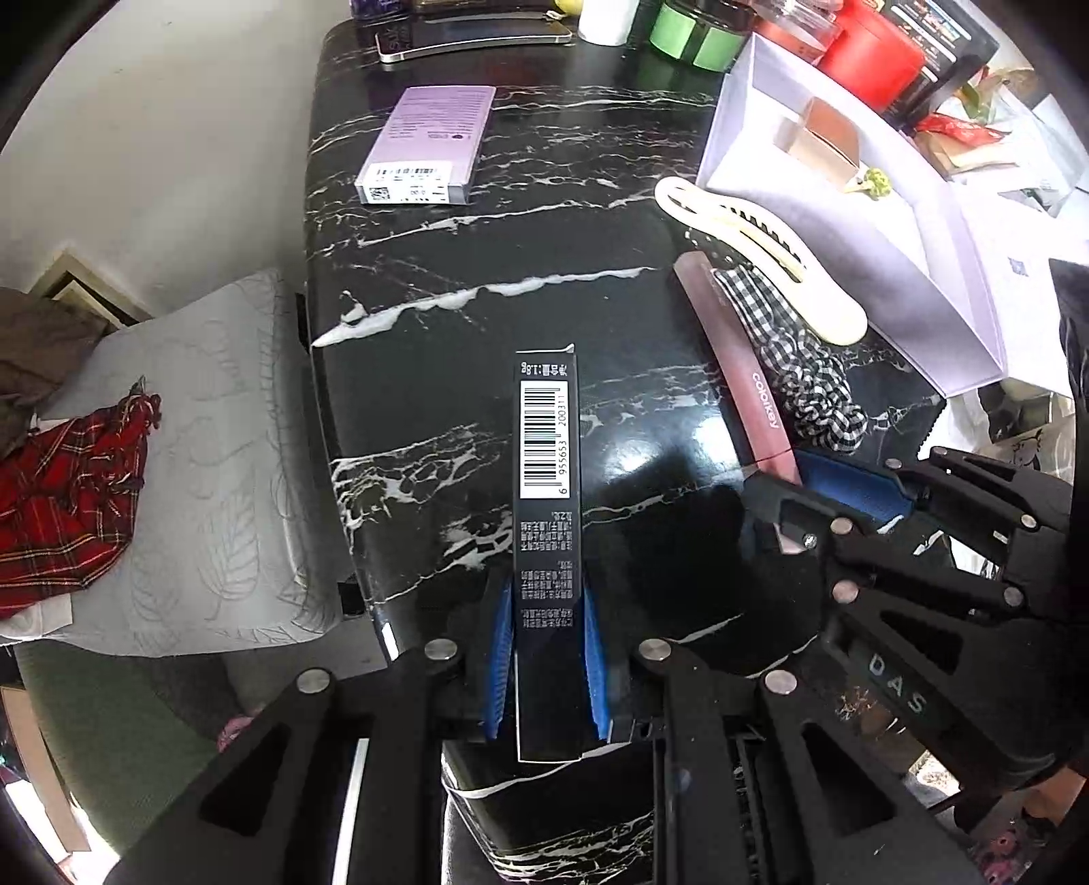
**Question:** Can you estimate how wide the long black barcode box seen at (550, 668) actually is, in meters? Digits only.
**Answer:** 0.017

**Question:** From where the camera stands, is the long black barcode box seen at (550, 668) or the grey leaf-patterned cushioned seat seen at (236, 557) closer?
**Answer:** long black barcode box

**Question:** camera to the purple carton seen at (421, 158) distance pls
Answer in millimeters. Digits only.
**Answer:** 141

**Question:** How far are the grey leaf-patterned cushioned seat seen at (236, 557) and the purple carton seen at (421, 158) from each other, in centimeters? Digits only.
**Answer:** 44.1

